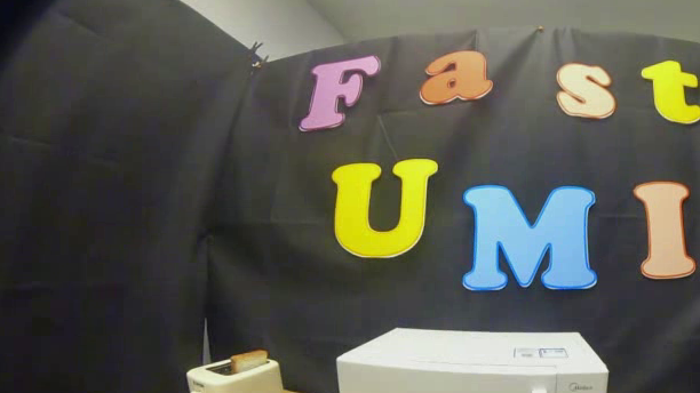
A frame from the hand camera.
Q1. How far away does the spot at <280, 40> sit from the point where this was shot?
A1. 2155 mm

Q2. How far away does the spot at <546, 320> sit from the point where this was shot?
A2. 761 mm

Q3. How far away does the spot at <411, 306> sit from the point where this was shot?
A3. 915 mm

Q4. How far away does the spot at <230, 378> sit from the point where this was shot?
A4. 645 mm

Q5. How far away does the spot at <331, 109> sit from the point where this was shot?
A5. 1250 mm

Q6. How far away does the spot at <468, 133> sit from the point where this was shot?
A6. 1024 mm

